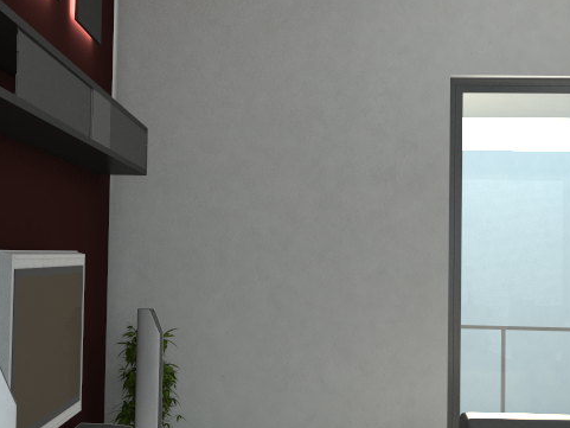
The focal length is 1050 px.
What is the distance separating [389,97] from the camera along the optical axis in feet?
23.0

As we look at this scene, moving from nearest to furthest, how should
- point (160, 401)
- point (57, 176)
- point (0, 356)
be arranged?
point (0, 356)
point (57, 176)
point (160, 401)

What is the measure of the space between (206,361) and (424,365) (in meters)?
1.43

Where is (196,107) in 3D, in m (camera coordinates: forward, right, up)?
(7.02, -0.60, 0.72)

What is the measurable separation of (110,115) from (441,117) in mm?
2587

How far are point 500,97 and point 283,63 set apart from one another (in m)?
1.46

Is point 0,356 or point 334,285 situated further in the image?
point 334,285

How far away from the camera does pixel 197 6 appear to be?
7.05 metres

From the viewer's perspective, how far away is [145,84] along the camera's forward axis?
7.03m

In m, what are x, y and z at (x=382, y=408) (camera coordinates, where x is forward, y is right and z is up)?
(6.94, 0.63, -1.27)

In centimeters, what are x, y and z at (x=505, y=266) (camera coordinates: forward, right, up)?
(708, 145, -34)

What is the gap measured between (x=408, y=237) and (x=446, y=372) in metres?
0.91

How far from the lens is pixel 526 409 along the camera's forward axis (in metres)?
7.04

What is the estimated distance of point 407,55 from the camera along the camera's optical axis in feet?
23.1

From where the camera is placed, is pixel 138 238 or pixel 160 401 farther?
pixel 138 238

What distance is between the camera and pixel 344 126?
701 centimetres

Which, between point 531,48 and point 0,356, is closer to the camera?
point 0,356

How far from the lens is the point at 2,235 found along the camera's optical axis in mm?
4400

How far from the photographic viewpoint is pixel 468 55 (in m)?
7.03

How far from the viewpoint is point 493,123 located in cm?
711

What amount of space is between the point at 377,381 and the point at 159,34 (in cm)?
272

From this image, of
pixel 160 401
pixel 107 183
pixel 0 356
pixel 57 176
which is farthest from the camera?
pixel 107 183

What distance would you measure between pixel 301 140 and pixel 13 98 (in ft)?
12.3
